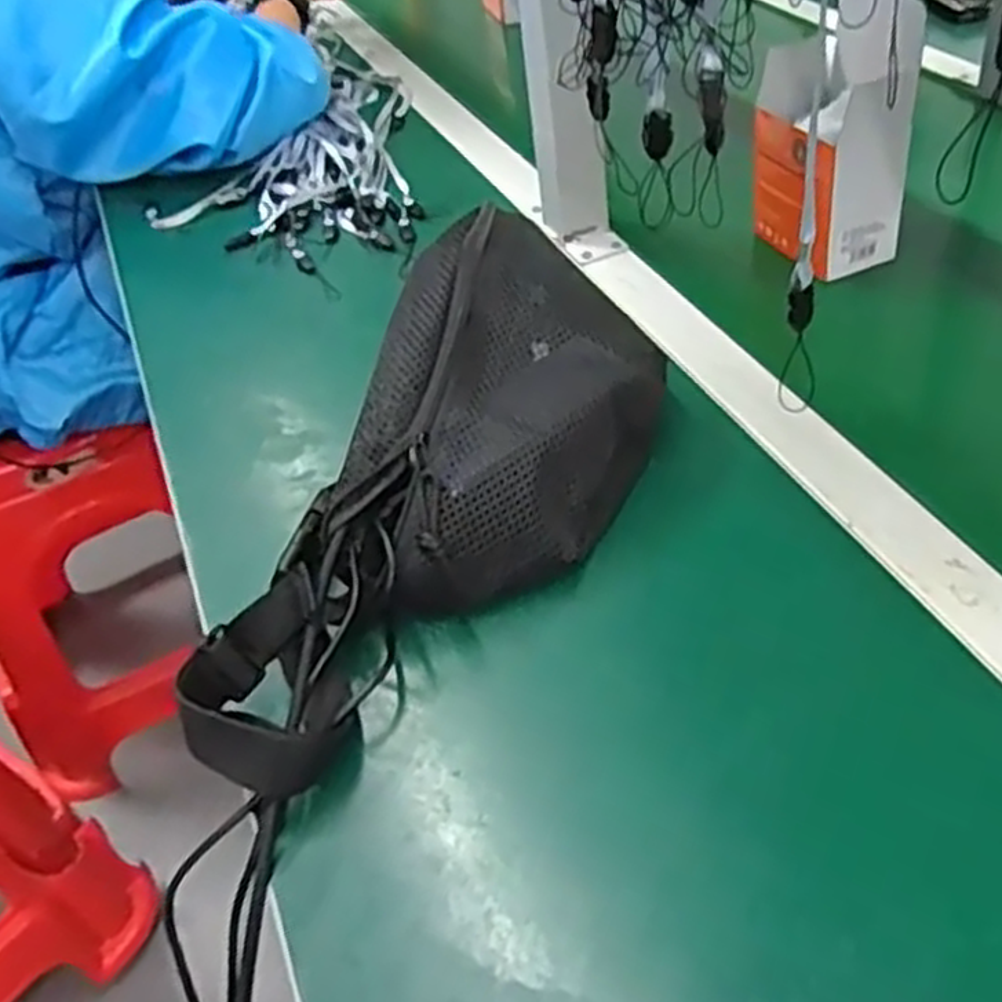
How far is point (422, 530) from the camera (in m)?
0.430
